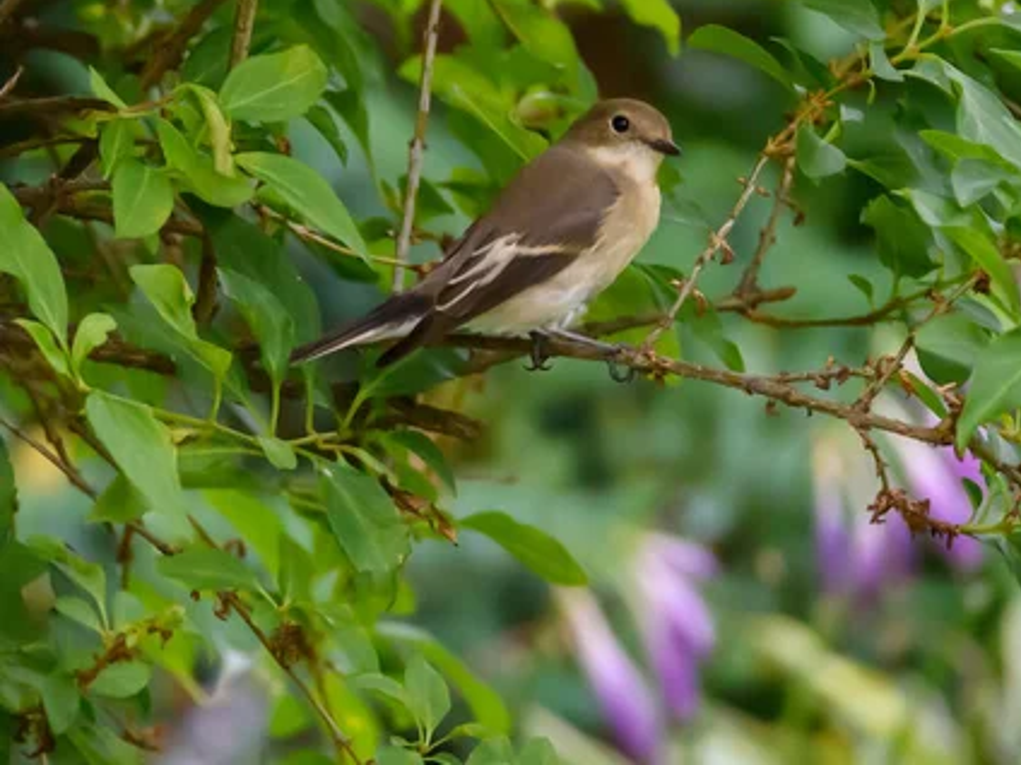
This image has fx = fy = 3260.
**Checking: how far is the bird at column 533, row 244 from my camera right now? Tell me briefly.**
Roughly 92 cm.

**Are the camera and the spot at pixel column 109, row 49 less than 30 cm apart? Yes or no?**
no

**Taking depth into account, what's the distance between the spot at pixel column 109, row 49 and the bird at column 533, row 244? Tell me briefly.**
Approximately 15 cm.

**what depth is the spot at pixel column 1007, row 169 at
Answer in a sentence.**
It's 67 cm away.

